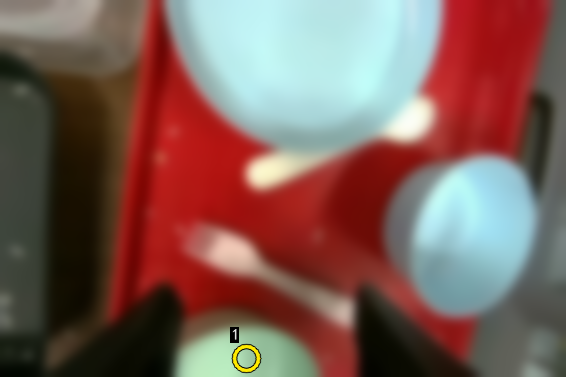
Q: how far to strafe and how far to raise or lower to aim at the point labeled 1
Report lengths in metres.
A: That's 0.015 m to the left and 0.164 m down.
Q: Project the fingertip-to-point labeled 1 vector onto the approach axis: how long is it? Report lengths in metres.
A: Roughly 0.108 m.
